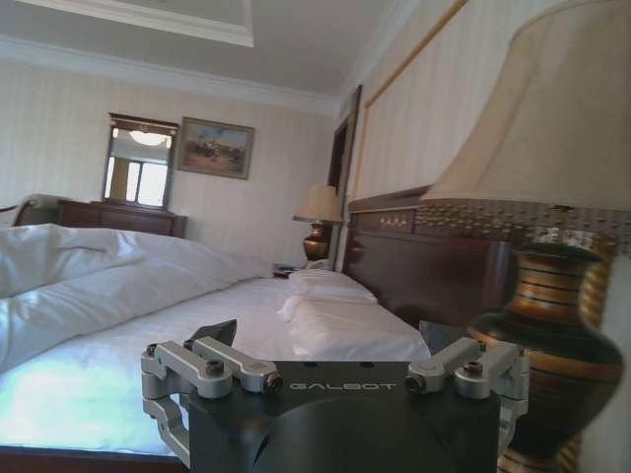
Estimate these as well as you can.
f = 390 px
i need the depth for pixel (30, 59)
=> 413 cm
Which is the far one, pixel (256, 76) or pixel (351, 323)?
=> pixel (256, 76)
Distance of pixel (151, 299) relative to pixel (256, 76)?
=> 342 cm
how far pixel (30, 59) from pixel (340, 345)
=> 490 cm
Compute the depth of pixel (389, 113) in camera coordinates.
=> 239 cm
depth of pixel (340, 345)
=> 107 cm
